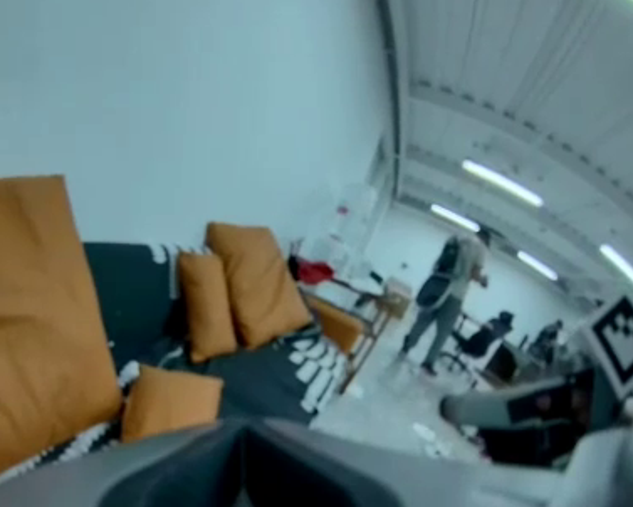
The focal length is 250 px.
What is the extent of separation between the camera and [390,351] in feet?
9.39

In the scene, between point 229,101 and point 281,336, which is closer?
point 229,101

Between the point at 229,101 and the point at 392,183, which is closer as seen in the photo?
the point at 229,101

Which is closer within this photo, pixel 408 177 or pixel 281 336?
pixel 281 336

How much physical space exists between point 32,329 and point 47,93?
467 mm

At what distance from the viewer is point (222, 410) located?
497mm

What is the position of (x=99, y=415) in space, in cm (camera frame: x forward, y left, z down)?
(26.3, 35.1, 27.0)

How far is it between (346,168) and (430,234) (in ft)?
13.75

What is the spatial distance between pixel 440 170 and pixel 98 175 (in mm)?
4669

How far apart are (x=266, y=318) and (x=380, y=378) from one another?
1639mm

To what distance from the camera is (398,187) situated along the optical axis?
5.61m

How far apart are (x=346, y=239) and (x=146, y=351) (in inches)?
61.11

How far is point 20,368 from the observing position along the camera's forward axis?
0.16 metres

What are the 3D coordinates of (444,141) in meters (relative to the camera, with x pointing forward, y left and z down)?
(3.653, -1.878, -1.614)

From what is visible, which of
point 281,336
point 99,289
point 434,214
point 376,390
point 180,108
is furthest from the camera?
point 434,214

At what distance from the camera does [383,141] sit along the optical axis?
3.26 metres

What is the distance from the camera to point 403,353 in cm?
303.7

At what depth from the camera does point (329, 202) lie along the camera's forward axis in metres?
2.04

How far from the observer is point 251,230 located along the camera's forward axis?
1.03 metres

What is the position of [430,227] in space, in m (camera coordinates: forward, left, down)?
(5.770, -2.523, -0.606)

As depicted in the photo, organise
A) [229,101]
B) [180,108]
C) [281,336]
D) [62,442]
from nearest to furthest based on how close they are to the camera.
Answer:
[62,442] < [180,108] < [229,101] < [281,336]

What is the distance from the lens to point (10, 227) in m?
0.21

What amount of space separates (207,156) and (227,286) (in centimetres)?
45.4
